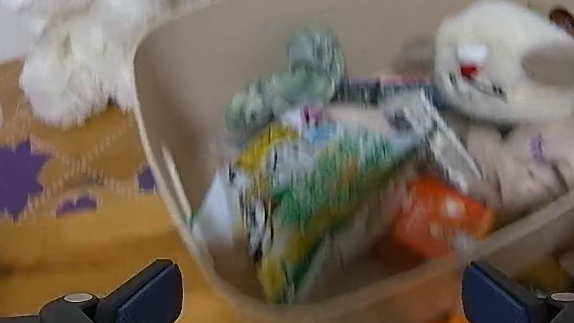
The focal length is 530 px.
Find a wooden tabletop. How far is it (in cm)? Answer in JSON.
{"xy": [44, 267], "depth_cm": 32.2}
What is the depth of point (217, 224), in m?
0.24
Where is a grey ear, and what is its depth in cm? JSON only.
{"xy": [562, 63], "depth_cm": 26.8}
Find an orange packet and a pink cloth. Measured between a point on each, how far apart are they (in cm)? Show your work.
Orange packet: at (438, 218), depth: about 28.0 cm
Pink cloth: at (537, 154), depth: about 28.2 cm
Gap in the image plane: about 6.8 cm
Depth gap = 28.2 - 28.0 = 0.2 cm
Distance = sqrt(gap in the image plane^2 + depth gap^2) = sqrt(6.8^2 + 0.2^2) = 6.8 cm
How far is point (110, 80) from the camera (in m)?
0.38
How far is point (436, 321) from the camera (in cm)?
27.7
